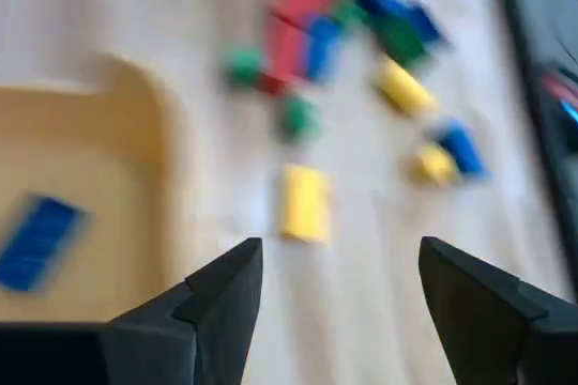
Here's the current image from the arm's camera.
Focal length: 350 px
Q1. If the camera image were accidentally flipped horizontally once, which side of the gripper would the blue block at (x=25, y=258) be on, right or left?
A1. right

Q2. If I'm looking into the lens and want the yellow block at (x=305, y=181) moved next to the blue block at (x=25, y=258), do I move it to my right or left?
A2. right

